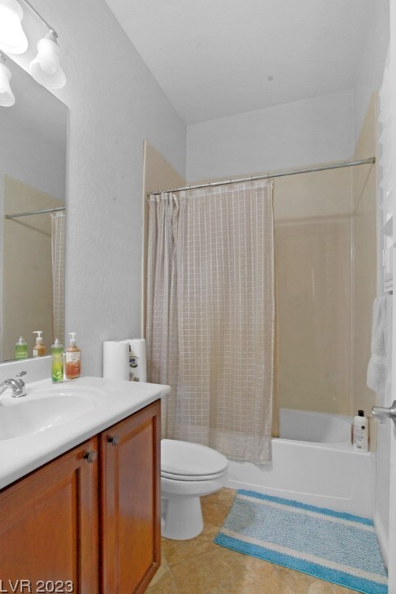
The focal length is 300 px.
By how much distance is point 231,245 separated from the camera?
1.96m

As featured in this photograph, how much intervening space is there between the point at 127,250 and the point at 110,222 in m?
0.22

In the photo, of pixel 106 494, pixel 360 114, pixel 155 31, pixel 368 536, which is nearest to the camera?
pixel 106 494

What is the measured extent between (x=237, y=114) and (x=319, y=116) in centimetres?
71

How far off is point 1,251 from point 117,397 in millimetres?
674

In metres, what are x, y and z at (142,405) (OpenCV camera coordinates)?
(-0.20, 0.39, 1.06)

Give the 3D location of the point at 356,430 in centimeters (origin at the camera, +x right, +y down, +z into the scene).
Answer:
(95, 80, 179)

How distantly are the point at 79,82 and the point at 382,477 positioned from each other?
8.21ft

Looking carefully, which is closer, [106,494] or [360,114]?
[106,494]

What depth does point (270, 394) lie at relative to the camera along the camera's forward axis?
6.17ft

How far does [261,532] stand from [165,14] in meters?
2.97

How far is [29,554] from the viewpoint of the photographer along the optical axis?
66cm

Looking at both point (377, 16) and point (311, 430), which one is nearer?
point (377, 16)

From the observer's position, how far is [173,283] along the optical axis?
2056 millimetres

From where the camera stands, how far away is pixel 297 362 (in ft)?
8.39

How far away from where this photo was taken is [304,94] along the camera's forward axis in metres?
2.45

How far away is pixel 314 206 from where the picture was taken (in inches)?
99.7

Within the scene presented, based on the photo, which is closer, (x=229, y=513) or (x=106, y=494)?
(x=106, y=494)

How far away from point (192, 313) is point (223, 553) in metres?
1.27

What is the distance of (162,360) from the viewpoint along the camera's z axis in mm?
2047

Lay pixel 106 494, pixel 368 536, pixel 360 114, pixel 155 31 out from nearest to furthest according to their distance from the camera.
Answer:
pixel 106 494, pixel 368 536, pixel 155 31, pixel 360 114

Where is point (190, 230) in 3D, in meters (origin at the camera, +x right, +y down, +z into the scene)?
(-0.05, -0.46, 2.03)

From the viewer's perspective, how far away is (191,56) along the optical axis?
2046 millimetres
